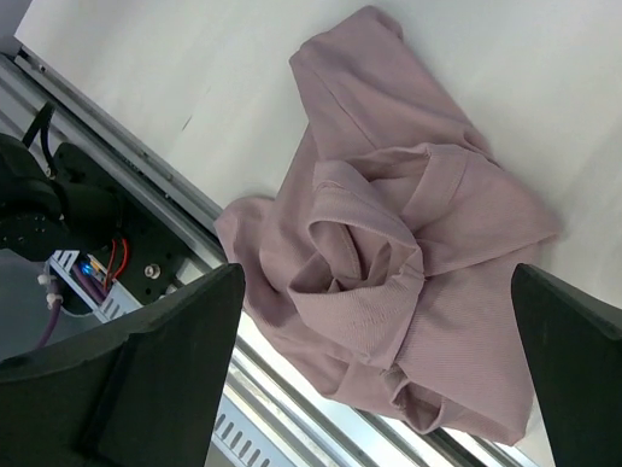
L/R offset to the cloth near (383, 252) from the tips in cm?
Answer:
0.3 cm right
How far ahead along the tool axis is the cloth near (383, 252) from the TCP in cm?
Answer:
10.6 cm
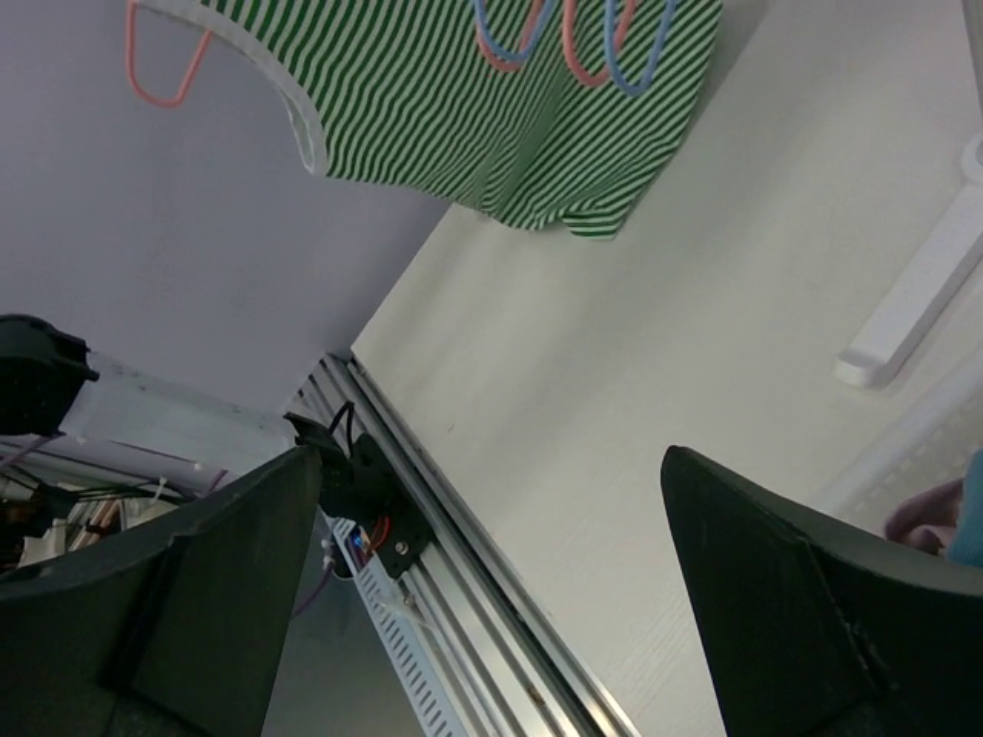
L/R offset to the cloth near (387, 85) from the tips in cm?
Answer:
7.9 cm left
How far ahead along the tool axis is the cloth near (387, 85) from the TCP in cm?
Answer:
37.2 cm
